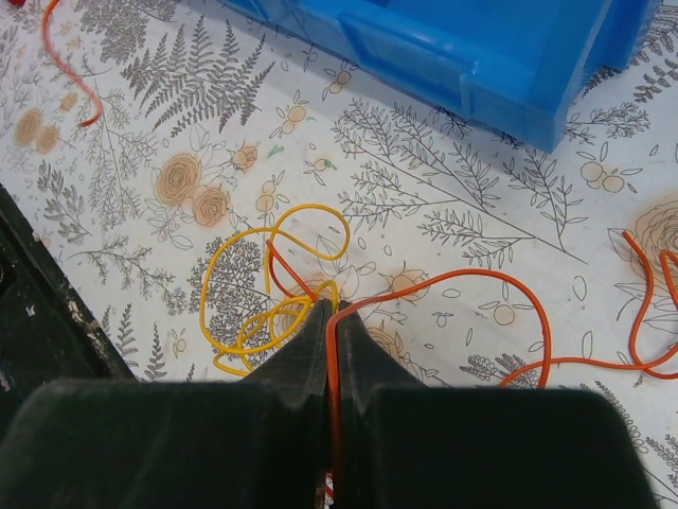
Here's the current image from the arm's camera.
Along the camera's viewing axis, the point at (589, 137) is 7.6 inches out.
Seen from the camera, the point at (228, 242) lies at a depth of 10.2 inches.
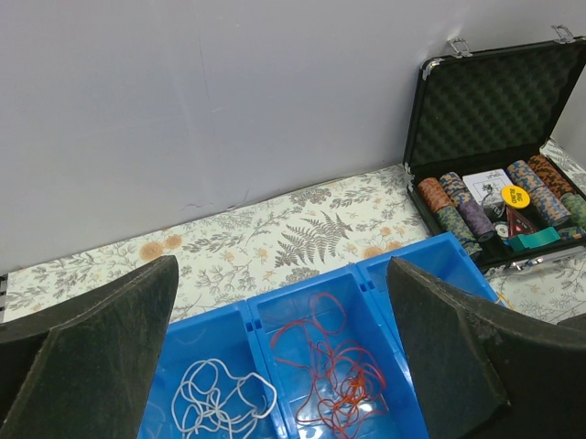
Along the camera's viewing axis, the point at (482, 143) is 26.7 inches out.
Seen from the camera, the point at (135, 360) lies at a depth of 4.3 inches.
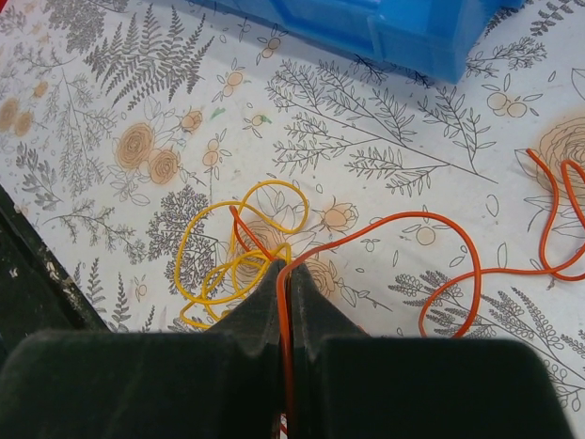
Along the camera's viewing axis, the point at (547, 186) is 6.5 inches out.
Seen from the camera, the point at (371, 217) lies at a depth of 7.8 inches.
